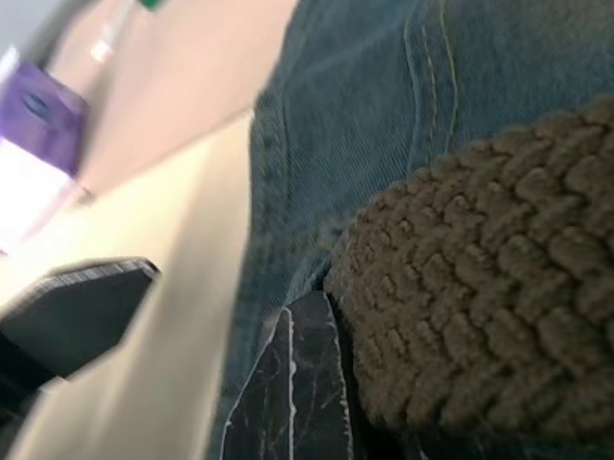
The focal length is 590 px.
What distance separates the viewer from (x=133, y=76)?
0.452m

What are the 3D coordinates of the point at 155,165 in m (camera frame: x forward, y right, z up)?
(0.327, -0.084, 0.035)

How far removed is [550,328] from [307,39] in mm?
194

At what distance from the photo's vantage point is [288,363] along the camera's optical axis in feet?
0.219

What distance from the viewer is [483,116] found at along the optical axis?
0.481ft

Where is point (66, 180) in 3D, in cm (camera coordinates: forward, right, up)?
(42.9, -17.7, 3.6)

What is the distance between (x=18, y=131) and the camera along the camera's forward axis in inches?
16.31

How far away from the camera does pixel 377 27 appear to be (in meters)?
0.197

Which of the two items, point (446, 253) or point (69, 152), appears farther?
point (69, 152)

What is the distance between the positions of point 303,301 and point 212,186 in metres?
0.193

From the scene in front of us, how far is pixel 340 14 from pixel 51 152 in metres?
0.288

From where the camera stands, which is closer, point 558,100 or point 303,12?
point 558,100

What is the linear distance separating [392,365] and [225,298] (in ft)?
0.529

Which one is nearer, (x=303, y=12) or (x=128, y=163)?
(x=303, y=12)

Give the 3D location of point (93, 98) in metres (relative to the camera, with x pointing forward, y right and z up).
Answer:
(0.512, -0.187, 0.114)

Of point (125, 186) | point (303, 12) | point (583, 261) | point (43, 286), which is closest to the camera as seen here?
point (583, 261)

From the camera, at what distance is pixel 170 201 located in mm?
289

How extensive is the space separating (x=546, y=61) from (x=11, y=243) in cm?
43.2

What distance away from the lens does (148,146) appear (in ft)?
1.153

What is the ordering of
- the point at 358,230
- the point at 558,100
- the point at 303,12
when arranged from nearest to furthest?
the point at 358,230
the point at 558,100
the point at 303,12

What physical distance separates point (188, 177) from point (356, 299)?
227 mm

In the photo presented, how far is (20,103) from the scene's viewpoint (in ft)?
1.426

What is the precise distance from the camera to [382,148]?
16.9 cm
